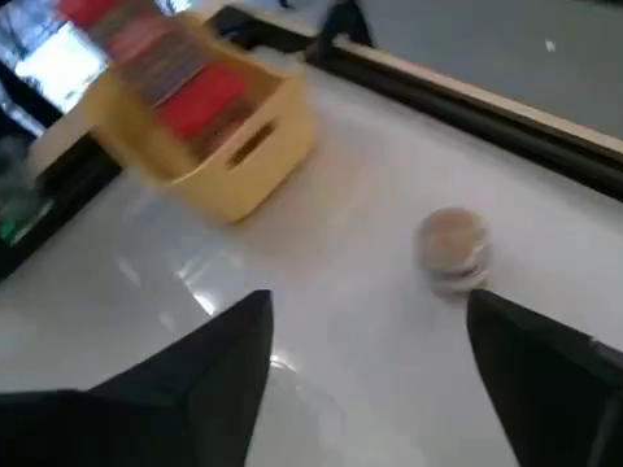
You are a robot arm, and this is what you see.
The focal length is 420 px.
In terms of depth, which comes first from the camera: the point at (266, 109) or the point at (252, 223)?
the point at (266, 109)
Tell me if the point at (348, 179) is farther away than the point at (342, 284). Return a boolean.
true
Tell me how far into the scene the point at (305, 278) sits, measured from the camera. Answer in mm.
313 mm
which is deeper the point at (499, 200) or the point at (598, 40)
the point at (598, 40)
